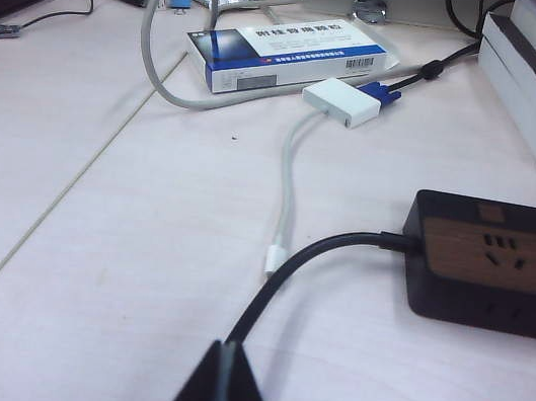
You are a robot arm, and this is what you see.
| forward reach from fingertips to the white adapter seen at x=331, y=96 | 12.6 in |
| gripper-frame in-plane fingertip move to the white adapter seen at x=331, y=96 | Right: 2.3 in and down: 2.6 in |
